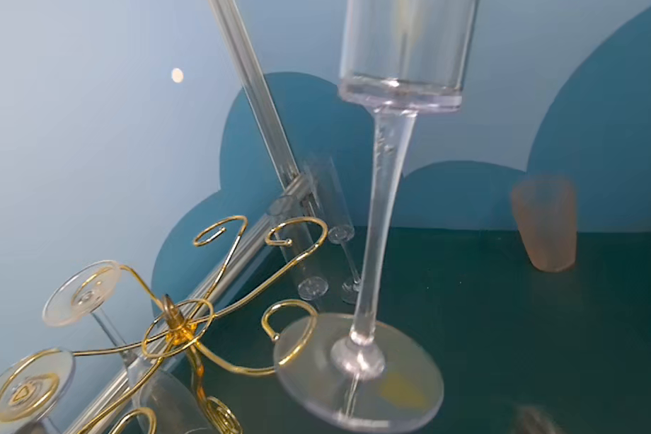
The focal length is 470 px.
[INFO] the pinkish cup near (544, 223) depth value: 26 inches
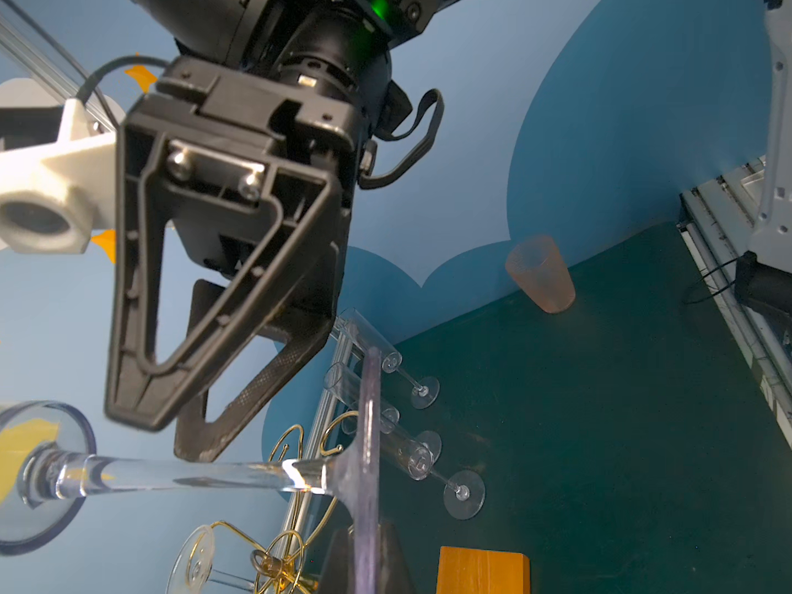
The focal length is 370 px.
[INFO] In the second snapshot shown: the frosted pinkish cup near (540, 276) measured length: 5 inches
